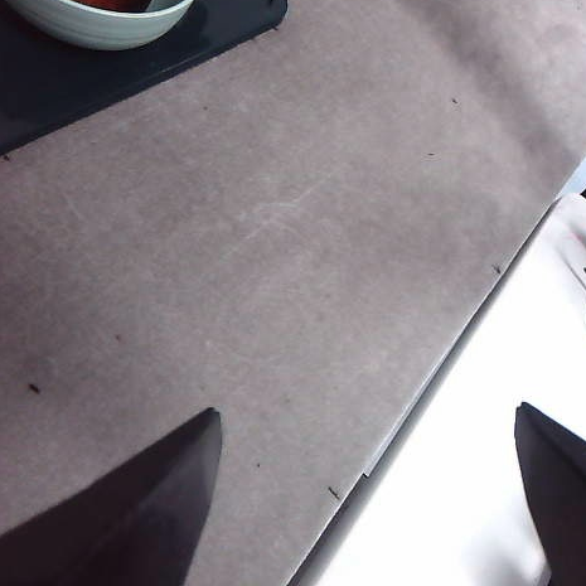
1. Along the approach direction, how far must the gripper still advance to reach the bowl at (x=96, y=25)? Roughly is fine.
roughly 22 cm
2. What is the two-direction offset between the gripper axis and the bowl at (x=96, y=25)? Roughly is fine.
14 cm left, 9 cm up
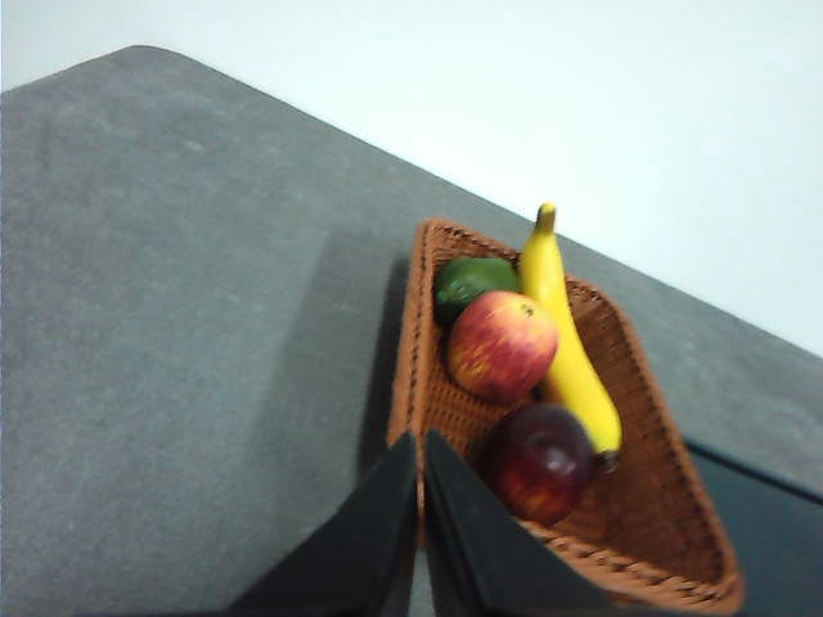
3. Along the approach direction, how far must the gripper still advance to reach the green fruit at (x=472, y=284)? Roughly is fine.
roughly 30 cm
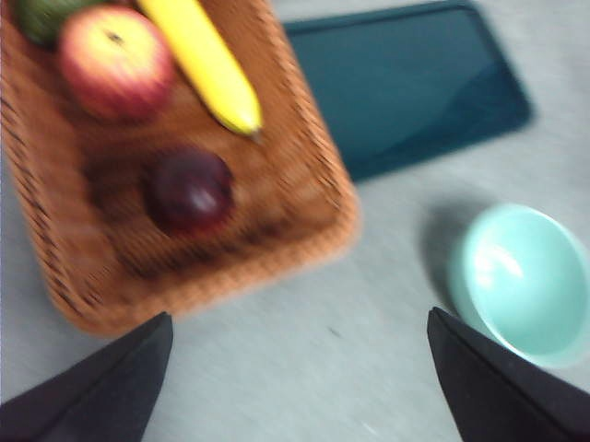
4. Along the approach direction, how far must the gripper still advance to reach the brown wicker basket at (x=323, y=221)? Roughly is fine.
roughly 17 cm
